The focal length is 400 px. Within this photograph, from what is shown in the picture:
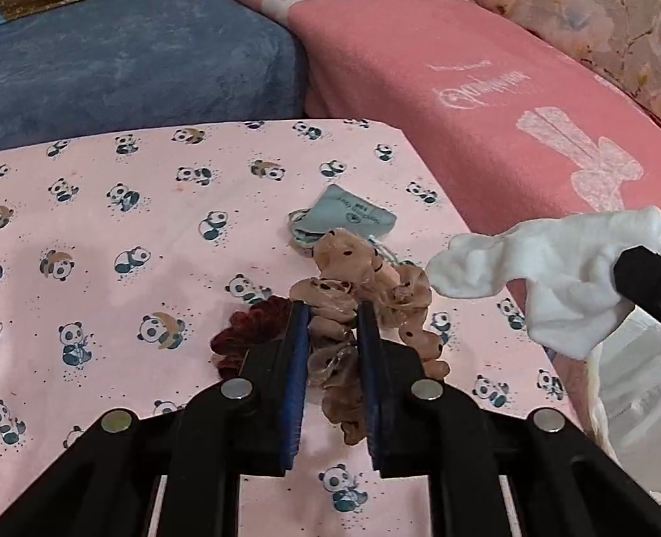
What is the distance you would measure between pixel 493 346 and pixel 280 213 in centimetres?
23.0

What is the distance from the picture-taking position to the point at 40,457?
19.8cm

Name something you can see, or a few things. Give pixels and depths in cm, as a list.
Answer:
- brown scrunchie [397, 299]: 13.8 cm

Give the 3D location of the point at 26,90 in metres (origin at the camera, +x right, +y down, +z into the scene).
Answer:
(-0.414, -0.220, 0.379)

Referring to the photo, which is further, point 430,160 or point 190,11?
point 190,11

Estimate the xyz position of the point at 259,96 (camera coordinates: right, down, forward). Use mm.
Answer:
(-126, -297, 641)

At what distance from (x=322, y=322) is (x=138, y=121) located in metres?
0.509

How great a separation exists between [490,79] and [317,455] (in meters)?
0.595

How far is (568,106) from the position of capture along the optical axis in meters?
0.585

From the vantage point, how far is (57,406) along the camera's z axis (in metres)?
0.222

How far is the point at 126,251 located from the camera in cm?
30.4

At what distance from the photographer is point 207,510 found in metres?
0.052

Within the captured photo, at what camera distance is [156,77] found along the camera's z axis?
0.491 metres

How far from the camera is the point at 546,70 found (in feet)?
2.219

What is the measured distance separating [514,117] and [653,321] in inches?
13.49

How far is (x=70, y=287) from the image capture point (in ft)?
0.895

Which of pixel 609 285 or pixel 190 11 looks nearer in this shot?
pixel 609 285

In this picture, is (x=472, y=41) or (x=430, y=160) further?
(x=472, y=41)
